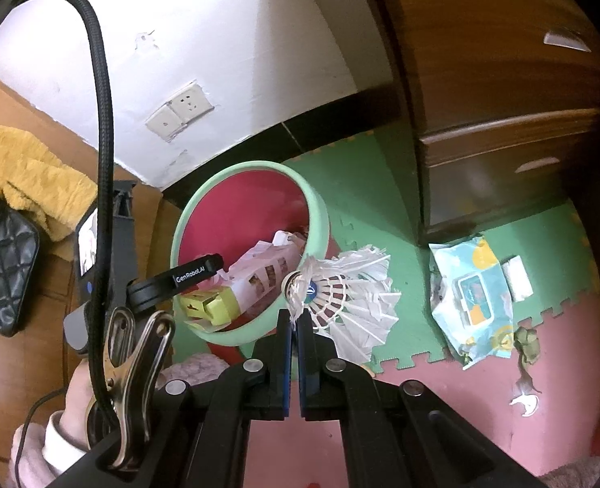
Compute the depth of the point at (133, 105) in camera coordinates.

Approx. 44.0 cm.

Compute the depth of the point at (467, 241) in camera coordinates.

Approx. 36.0 cm.

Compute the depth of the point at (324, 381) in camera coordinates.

Approx. 7.7 cm.

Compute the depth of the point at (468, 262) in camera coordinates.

Approx. 35.1 cm.

